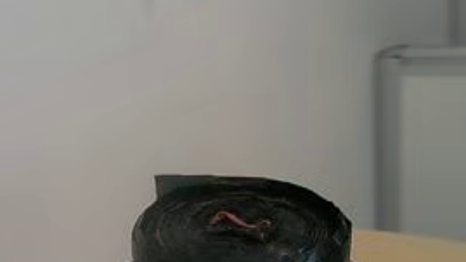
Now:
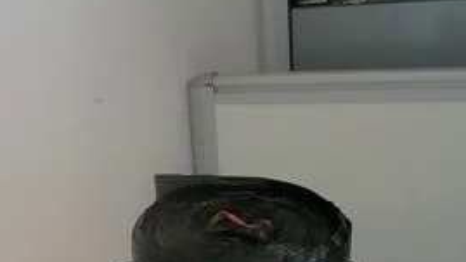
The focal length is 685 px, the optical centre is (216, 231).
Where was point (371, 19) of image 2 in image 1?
out of view
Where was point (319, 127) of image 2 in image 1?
out of view
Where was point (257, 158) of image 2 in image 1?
[441, 130]
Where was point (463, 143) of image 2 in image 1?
out of view
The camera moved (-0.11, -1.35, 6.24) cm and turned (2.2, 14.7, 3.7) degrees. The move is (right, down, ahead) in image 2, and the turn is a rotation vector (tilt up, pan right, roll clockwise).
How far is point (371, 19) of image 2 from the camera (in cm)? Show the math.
Match in image 1: out of view, so can't triangulate
Estimated depth ≈ 108.9 cm
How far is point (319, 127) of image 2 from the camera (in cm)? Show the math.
Match in image 1: out of view, so can't triangulate
Estimated depth ≈ 82.7 cm
